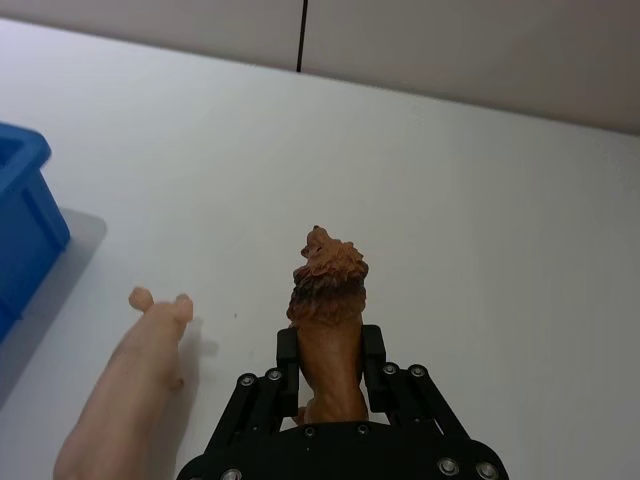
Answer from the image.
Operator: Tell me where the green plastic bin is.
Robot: The bin is blue, not green, and it's at the left edge of the view.
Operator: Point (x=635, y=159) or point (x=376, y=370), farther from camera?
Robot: Point (x=635, y=159)
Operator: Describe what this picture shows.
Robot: A black gripper holds a brown lion figure over a white surface, with a pink pig figure and part of a blue bin to the left.
